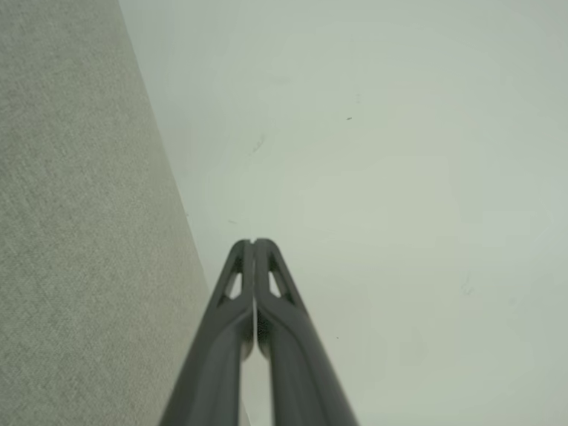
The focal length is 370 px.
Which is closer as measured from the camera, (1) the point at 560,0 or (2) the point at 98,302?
(2) the point at 98,302

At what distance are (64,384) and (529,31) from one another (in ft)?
2.051

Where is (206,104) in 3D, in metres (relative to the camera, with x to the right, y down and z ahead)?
(-0.120, -0.167, 0.541)

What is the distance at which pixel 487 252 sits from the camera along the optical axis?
69.6 cm

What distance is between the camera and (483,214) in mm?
656

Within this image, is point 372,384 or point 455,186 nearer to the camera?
point 455,186

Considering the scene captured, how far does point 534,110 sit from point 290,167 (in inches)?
14.33

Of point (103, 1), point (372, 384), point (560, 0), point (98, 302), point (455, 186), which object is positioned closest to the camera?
point (98, 302)

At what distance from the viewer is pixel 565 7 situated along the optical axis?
473mm

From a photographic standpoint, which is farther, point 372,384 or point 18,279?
point 372,384

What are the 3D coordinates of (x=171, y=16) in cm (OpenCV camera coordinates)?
(-15.2, -26.8, 46.7)

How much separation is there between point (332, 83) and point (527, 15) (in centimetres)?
25.9

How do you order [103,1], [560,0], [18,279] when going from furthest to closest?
[560,0], [103,1], [18,279]

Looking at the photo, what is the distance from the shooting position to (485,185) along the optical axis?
0.624 meters

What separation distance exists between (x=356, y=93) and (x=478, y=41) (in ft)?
0.552

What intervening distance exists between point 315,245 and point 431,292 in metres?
0.254

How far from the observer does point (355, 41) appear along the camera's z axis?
0.498 m

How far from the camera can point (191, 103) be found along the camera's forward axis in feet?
1.768

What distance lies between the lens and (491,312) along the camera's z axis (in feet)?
2.527

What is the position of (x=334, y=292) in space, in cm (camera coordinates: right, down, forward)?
(10.0, 16.2, 76.7)

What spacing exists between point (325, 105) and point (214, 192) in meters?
0.239

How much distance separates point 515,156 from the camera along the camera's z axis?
1.947 ft

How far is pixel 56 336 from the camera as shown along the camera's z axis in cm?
15.9
